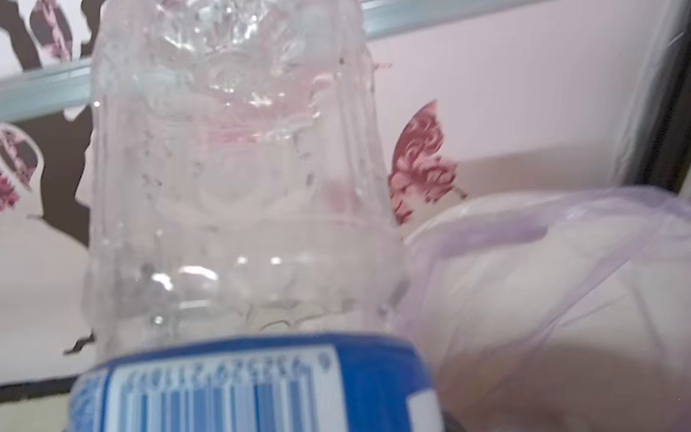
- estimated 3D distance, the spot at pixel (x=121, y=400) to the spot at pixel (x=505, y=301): 455 mm
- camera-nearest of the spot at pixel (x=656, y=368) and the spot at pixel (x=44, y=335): the spot at pixel (x=656, y=368)
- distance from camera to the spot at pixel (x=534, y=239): 435 mm
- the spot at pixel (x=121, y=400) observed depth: 60 mm
